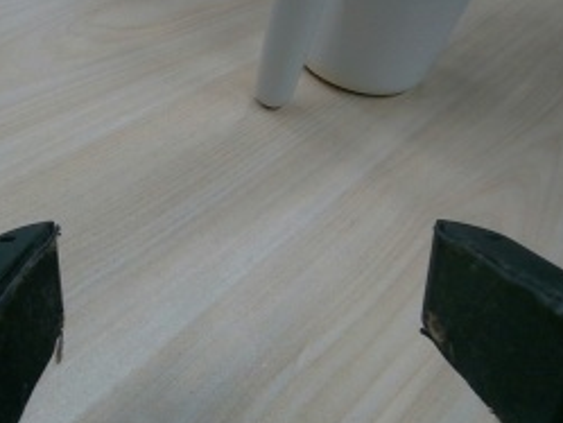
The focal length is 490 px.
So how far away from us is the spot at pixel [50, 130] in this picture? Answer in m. 0.184 metres
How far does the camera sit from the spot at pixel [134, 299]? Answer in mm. 148 millimetres
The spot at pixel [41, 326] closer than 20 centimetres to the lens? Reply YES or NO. YES
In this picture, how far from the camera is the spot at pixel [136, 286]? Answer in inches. 6.0 inches
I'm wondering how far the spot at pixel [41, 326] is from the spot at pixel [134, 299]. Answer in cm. 6.5 centimetres
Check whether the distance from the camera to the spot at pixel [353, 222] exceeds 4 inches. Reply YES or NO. YES
